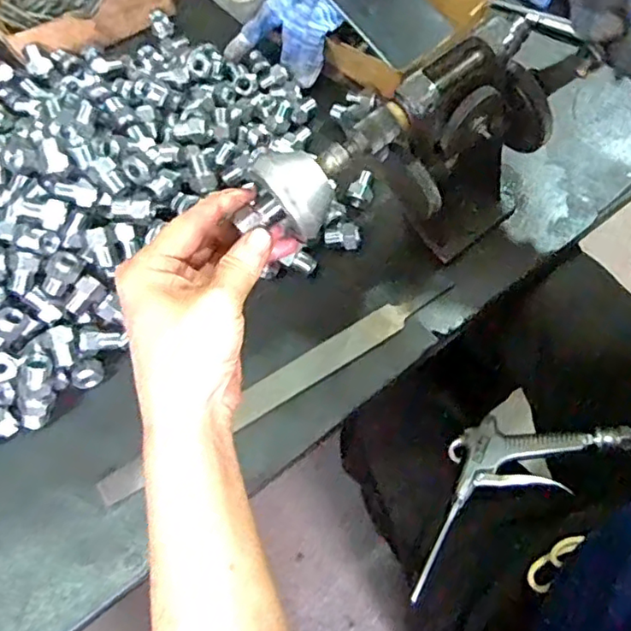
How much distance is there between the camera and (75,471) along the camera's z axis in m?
0.476

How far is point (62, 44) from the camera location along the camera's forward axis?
599 mm

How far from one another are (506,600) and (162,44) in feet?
1.976

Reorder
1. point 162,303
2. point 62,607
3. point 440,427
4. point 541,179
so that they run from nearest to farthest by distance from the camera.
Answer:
point 162,303, point 62,607, point 541,179, point 440,427

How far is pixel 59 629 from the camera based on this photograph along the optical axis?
0.436 m

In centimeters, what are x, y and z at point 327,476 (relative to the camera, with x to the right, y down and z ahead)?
(2.5, 25.1, 97.7)

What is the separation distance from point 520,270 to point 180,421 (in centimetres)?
31.1

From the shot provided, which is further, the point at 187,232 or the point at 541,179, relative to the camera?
the point at 541,179

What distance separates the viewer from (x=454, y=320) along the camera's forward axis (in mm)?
468

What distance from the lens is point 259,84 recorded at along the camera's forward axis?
1.843 ft

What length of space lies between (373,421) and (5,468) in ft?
1.032

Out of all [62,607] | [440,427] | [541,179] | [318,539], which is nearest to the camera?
[62,607]

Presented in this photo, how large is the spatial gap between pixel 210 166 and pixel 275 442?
22.2 cm

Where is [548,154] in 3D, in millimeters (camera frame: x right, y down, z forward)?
(212, -147, 507)

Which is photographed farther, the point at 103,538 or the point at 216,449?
the point at 103,538

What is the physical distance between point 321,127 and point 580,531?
0.421 m

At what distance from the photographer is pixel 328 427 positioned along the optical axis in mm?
465

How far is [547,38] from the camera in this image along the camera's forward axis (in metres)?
0.555

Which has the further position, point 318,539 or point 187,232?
point 318,539

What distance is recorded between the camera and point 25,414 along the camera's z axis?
0.474 meters

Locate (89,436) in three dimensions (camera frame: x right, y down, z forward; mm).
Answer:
(-166, 88, 480)

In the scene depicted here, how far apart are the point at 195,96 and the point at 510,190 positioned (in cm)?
30.1

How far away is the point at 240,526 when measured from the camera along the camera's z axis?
0.312m
